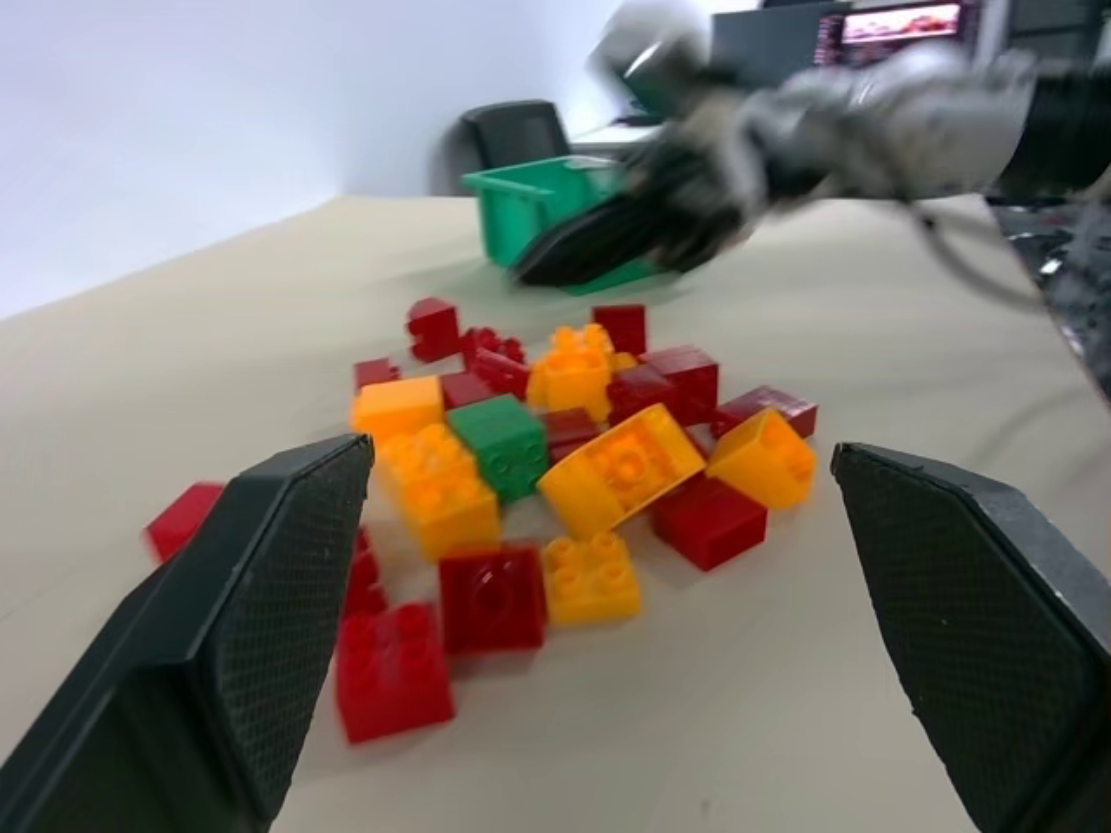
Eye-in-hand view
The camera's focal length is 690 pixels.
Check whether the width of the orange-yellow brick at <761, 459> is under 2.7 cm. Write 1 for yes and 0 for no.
0
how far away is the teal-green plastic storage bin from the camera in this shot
54.3 cm
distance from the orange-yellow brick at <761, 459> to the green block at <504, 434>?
10.0 cm
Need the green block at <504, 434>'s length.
4.5 cm
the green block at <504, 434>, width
3.0 cm
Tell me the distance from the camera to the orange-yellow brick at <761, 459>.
25.7 cm
